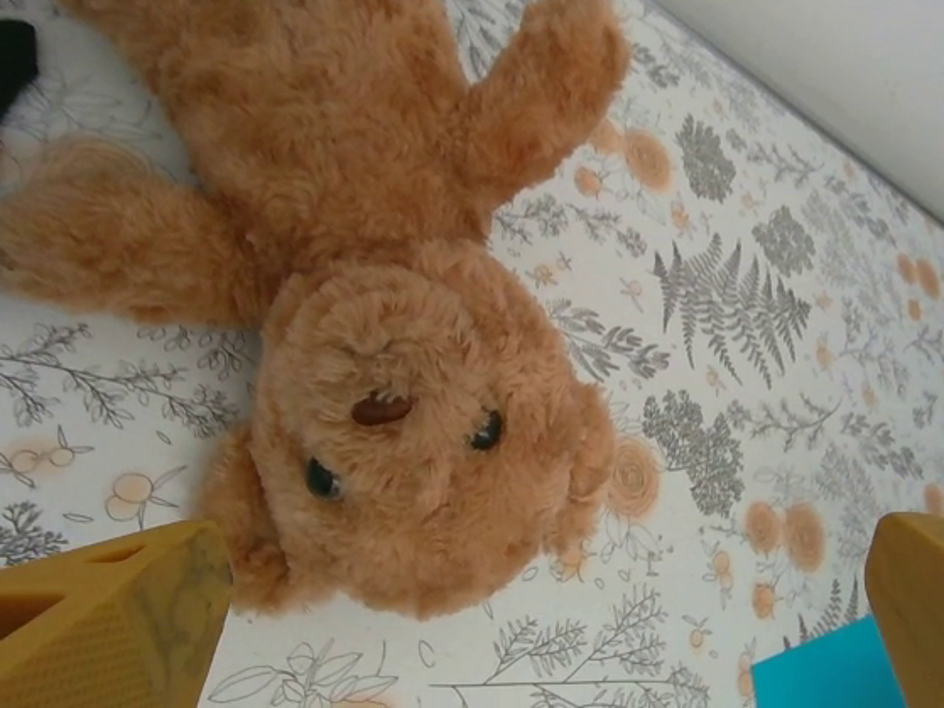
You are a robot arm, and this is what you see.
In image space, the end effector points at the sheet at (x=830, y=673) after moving down.
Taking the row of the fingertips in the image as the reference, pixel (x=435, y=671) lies below it.
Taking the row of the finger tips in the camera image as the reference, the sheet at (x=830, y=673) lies below it.
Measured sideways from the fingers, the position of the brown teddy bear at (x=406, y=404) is 36 mm left.
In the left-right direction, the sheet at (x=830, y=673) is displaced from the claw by 170 mm right.
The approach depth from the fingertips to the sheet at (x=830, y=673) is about 189 mm.
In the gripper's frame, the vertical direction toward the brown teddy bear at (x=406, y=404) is down.
